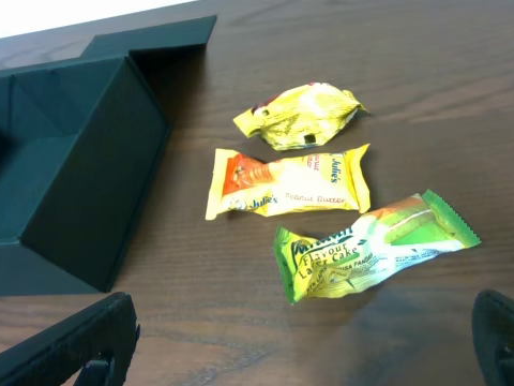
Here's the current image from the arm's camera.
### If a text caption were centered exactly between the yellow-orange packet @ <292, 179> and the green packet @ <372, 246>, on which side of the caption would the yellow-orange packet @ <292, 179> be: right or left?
Left.

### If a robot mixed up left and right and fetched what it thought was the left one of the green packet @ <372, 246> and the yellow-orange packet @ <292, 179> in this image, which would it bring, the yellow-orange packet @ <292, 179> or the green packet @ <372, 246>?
The green packet.

